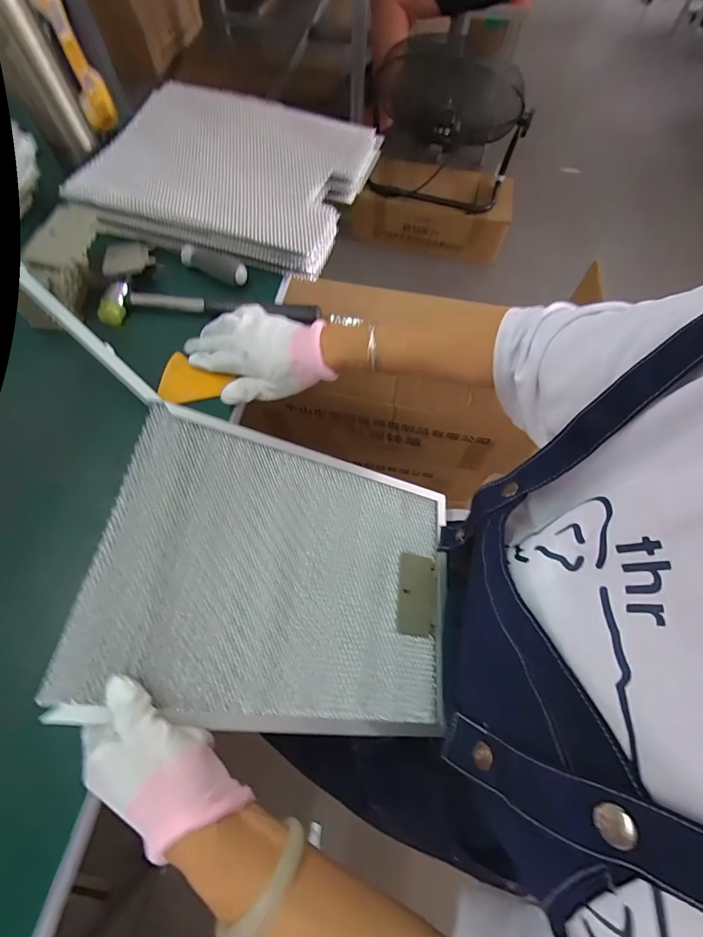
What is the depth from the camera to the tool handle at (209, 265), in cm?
48.0
